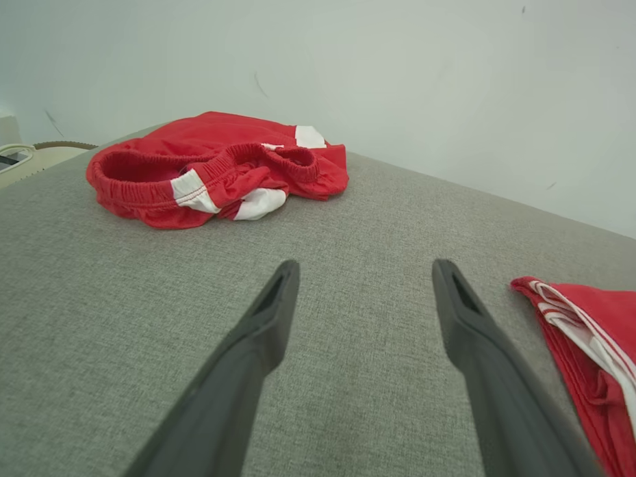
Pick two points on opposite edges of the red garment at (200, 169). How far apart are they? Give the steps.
True size ≈ 23.0 cm
Opposite edges: (90, 183), (345, 151)
Size in pixels = sqrt((345 - 90)^2 + (183 - 151)^2) = 257 px
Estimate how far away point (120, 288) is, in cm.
18.8
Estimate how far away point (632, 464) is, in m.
0.157
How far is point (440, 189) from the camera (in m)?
0.399
